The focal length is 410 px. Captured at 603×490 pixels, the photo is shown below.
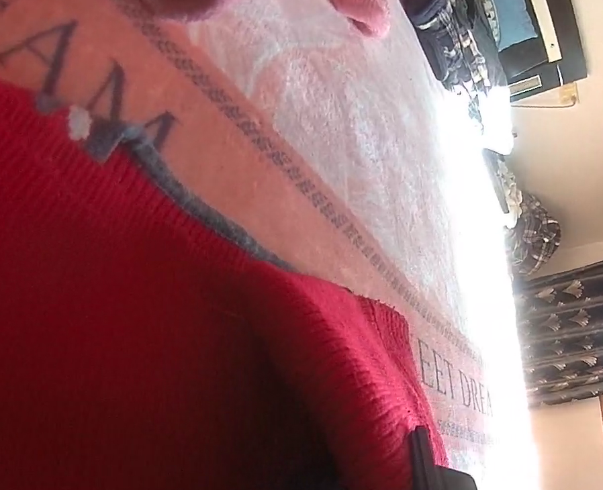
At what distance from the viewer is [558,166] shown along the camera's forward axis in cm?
195.1

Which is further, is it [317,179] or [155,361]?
[317,179]

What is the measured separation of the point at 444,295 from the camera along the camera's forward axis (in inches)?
17.78

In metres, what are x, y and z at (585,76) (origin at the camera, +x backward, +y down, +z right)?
(-1.440, -0.849, 1.199)

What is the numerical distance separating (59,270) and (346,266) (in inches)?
7.53

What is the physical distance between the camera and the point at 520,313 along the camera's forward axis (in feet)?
8.110

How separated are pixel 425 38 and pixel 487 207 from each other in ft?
1.568

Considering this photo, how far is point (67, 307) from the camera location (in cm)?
10.4

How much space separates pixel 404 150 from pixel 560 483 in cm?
245.5

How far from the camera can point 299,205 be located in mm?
240

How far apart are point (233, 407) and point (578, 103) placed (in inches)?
83.22

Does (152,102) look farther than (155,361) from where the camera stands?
Yes

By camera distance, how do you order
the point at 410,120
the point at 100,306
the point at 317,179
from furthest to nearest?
1. the point at 410,120
2. the point at 317,179
3. the point at 100,306

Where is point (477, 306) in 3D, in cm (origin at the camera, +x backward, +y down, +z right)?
(-58.4, 8.9, 26.6)

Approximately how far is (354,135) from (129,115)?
23.1cm

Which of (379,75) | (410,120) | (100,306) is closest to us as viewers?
(100,306)

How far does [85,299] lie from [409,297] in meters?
0.291

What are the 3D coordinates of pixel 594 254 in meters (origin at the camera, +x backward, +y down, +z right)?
(-2.369, -0.024, 2.019)

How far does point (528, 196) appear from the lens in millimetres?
2098

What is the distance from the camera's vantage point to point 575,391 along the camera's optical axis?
196.9cm

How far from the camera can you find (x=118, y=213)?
0.429ft

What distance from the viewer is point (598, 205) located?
6.914 feet
